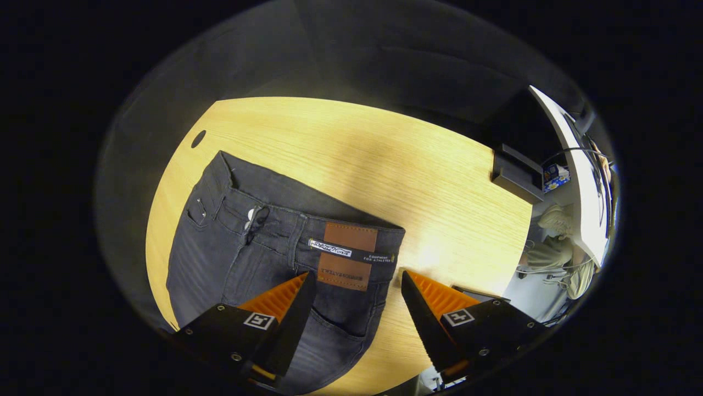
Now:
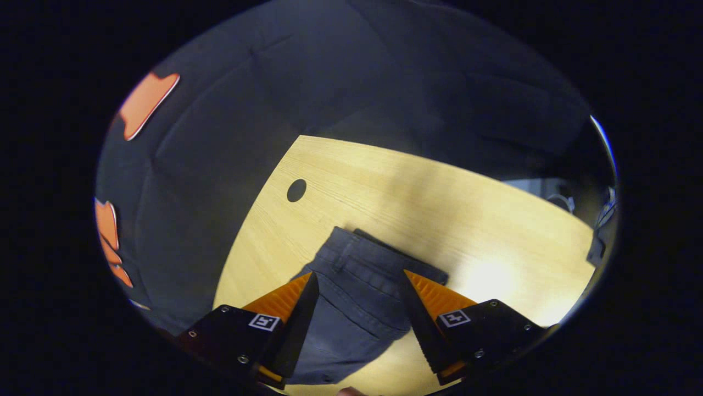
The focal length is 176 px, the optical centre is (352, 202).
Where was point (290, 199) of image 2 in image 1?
[192, 146]
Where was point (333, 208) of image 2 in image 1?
[214, 144]
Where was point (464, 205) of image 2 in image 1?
[304, 122]
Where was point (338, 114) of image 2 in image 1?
[252, 83]
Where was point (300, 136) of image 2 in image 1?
[216, 102]
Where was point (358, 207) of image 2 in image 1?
[229, 138]
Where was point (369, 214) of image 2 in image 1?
[234, 141]
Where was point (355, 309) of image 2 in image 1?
[206, 217]
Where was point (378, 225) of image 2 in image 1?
[236, 147]
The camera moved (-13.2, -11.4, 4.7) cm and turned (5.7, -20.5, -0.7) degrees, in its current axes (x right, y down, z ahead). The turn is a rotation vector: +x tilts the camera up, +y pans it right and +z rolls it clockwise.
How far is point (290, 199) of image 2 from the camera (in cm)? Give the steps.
Same point in image 1: (192, 146)
Lens distortion: too large to triangulate
Estimated depth ≈ 35.9 cm
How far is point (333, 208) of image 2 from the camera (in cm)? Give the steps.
Same point in image 1: (214, 144)
Lens distortion: too large to triangulate
Estimated depth ≈ 29.4 cm
